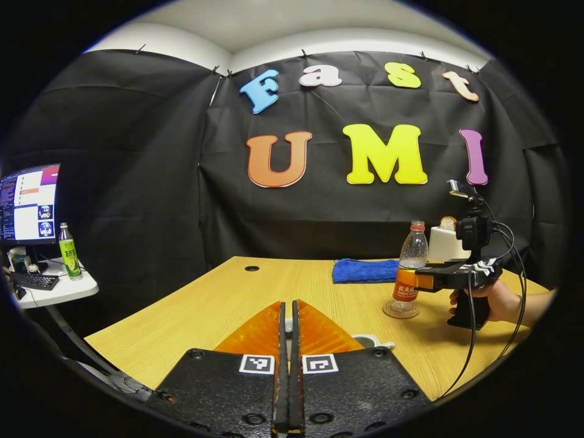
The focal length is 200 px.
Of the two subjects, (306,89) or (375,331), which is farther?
(306,89)

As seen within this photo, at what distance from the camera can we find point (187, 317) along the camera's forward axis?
31.3cm

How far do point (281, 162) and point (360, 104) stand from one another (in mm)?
496

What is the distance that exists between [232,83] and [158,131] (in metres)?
0.639

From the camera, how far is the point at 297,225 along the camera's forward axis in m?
0.789

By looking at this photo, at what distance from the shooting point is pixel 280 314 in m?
0.121

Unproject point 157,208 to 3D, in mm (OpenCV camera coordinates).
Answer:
(-569, -52, 680)

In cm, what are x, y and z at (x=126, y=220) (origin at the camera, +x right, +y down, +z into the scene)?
(-64.1, 0.2, 54.9)

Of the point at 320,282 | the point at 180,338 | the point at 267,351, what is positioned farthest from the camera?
the point at 320,282

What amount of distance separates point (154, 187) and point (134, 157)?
182 millimetres

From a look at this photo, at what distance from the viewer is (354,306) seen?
39.4 cm

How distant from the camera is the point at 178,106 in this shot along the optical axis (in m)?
0.720

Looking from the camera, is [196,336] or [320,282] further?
[320,282]

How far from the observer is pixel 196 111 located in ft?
2.727

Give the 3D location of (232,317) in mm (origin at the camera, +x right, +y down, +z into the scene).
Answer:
(-125, 232, 344)

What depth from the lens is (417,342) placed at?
22.1cm

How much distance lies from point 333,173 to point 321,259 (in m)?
0.401

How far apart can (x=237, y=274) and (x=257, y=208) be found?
0.344m

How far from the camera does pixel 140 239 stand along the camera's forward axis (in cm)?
60.5

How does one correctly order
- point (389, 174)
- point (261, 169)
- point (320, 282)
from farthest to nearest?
1. point (261, 169)
2. point (389, 174)
3. point (320, 282)

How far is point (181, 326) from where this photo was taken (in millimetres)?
277

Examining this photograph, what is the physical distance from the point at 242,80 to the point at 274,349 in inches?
54.56

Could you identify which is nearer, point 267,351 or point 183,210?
point 267,351
